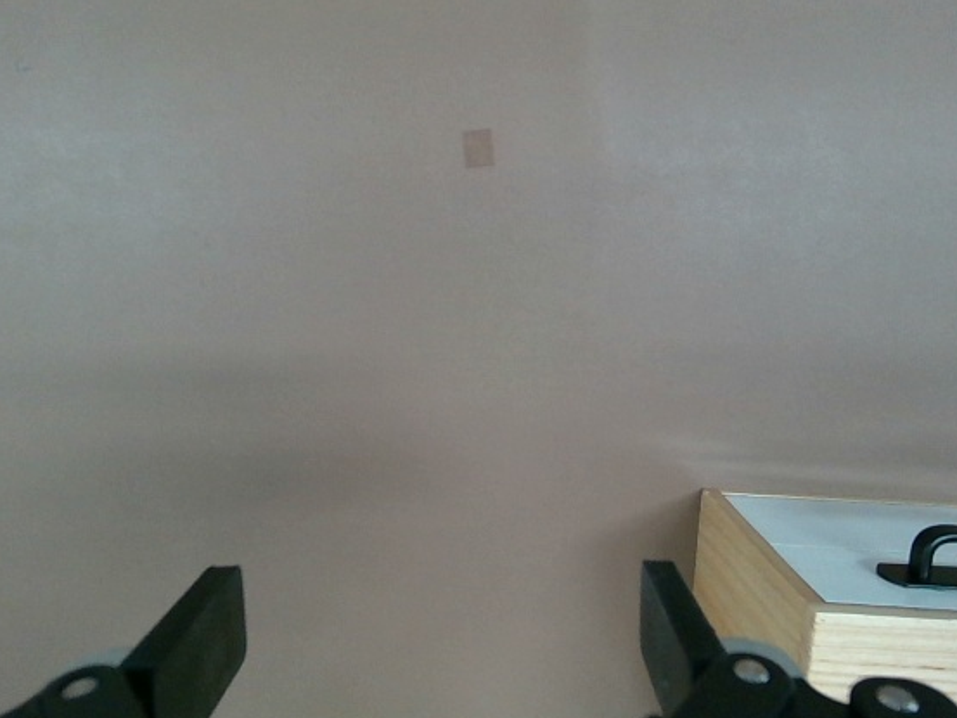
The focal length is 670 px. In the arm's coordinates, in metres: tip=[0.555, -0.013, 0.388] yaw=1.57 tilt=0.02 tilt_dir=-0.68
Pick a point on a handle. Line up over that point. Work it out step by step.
Handle: pixel (919, 573)
Where the gripper would land: (483, 346)
Gap right in the picture ≈ 0.266 m
Gap up in the picture ≈ -0.119 m
Picture right, in the arm's axes = (cos(yaw), sin(yaw)) = (cos(1.57), sin(1.57)) = (0.001, 1.000)
Picture up, in the arm's axes = (-sin(yaw), cos(yaw)) = (-1.000, 0.001)
Move = gap right × picture right + gap up × picture up = 0.266 × (0.001, 1.000) + (-0.119) × (-1.000, 0.001) = (0.119, 0.266) m
Target = tip + move = (0.555, -0.013) + (0.119, 0.266) = (0.674, 0.253) m
Distance to move = √(0.119² + 0.266²) = 0.291 m
Lined up already (within 0.02 m)? 0.291 ≥ 0.02, so no
